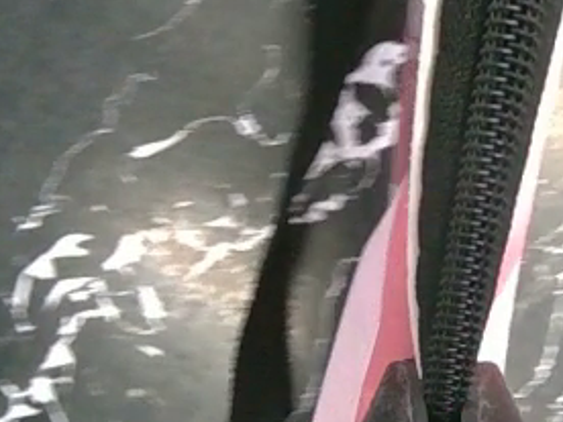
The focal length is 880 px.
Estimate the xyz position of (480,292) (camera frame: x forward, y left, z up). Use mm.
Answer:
(113, -26, -11)

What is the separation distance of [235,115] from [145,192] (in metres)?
0.04

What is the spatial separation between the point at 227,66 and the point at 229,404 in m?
0.12

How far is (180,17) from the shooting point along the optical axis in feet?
1.00

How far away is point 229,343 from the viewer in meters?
0.32

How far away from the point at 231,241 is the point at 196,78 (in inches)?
2.22

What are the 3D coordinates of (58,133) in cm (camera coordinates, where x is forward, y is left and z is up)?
(31.3, 7.1, 2.5)

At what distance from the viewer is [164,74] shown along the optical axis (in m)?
0.31

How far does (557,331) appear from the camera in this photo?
1.036 feet

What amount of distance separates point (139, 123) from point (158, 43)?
2.7 centimetres

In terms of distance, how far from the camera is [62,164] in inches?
12.40

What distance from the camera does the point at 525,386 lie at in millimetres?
319

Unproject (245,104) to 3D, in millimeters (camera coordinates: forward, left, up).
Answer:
(309, 10, 35)

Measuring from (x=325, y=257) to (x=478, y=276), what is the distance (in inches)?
8.03

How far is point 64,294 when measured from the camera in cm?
32.2

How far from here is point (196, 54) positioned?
0.31 meters

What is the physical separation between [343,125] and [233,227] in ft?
0.17

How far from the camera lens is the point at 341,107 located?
30.7 cm
